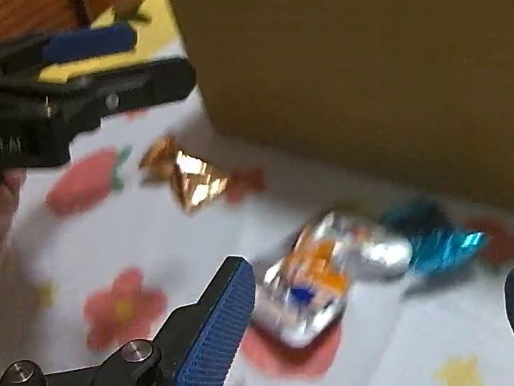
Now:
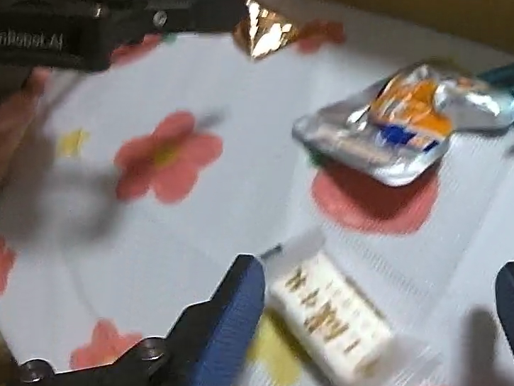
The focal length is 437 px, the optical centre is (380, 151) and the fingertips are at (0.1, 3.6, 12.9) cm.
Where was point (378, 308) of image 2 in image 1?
out of view
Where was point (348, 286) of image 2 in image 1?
out of view
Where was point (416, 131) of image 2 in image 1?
[317, 290]
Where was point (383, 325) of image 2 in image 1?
out of view
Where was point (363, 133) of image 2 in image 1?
[276, 291]
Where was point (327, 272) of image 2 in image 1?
out of view
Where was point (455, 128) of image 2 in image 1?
[354, 281]
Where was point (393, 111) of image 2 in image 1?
[298, 271]
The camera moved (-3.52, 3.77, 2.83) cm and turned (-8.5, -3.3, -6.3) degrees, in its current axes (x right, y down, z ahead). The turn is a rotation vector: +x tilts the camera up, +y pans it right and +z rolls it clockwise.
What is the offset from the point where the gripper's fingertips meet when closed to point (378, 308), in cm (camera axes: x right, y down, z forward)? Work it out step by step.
Match in image 1: out of view, so can't triangulate
Depth ≈ 13.0 cm
Right of the camera ≈ 0.0 cm
Down from the camera ≈ 4.9 cm
From the fingertips = (right, down, depth) − fingertips = (0.0, 4.9, 13.0) − (0.1, 3.6, 12.9) = (-0.1, 1.3, 0.1) cm
Would closing now pinch that exact spot? maybe
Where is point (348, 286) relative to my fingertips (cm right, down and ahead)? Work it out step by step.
Match in image 1: out of view, so can't triangulate
Depth ≈ 12.2 cm
Right of the camera = (x − centre x) × depth / focal length = (348 − 380) × 12.2 / 437 = -0.9 cm
Down from the camera = (y − centre y) × depth / focal length = (286 − 151) × 12.2 / 437 = 3.8 cm
From the fingertips = (right, down, depth) − fingertips = (-0.9, 3.8, 12.2) − (0.1, 3.6, 12.9) = (-1.0, 0.2, -0.7) cm
Would closing now pinch that exact spot? yes
